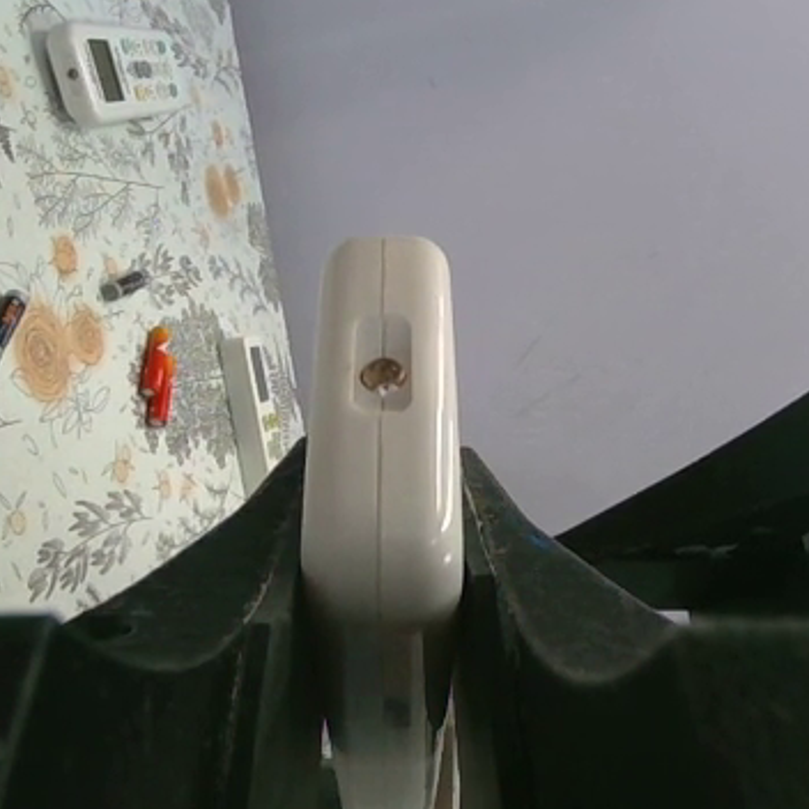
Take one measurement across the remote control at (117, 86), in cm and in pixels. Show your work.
Real span ≈ 4.9 cm
Opposite edges: (105, 26), (124, 120)
Span in pixels = sqrt((124 - 105)^2 + (120 - 26)^2) = 96 px
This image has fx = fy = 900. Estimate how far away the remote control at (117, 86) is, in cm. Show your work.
Depth = focal length * real span / span in pixels = 900 * 4.9 / 96 = 45.9 cm
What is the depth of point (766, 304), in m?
0.743
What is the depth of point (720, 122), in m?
0.745
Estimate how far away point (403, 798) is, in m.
0.121
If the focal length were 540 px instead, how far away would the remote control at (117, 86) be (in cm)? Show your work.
Depth = focal length * real span / span in pixels = 540 * 4.9 / 96 = 27.6 cm
